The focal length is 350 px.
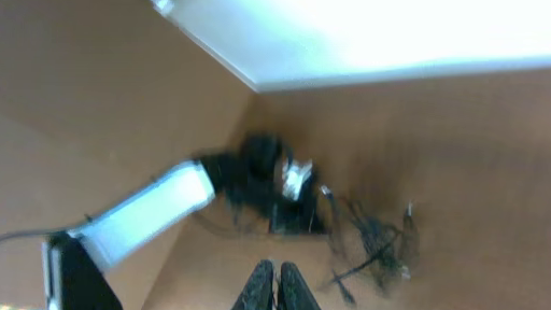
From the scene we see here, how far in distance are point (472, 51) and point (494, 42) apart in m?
0.037

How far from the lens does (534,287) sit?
0.400 m

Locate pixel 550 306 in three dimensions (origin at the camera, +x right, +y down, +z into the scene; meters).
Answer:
(0.306, 0.168, 0.384)

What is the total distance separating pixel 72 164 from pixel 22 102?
0.555 ft

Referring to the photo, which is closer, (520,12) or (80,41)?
(520,12)

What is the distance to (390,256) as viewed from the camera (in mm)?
540

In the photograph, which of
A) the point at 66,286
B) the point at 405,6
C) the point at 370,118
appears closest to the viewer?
the point at 66,286

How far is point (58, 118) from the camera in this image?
2.628 feet

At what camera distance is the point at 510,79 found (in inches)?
20.94

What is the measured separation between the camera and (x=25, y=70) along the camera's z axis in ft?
2.466

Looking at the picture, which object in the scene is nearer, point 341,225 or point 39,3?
point 341,225

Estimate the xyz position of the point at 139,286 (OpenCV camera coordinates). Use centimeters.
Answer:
(-38.4, 37.2, 98.9)

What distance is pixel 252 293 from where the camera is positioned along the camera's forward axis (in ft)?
0.239

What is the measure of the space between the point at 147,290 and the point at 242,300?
1.062 metres

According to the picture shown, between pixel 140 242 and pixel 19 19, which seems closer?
pixel 140 242

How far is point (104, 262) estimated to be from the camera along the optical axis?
1.305 feet

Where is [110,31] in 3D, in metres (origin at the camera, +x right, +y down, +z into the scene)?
(-0.401, -0.299, 0.843)

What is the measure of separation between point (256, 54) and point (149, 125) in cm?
35.1

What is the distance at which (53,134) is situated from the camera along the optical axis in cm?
79.9

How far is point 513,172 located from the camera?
1.543 feet

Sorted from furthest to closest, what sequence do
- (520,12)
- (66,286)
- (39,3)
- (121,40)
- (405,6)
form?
(121,40), (39,3), (405,6), (520,12), (66,286)

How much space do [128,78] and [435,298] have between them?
0.818 meters

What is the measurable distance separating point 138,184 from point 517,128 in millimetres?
839
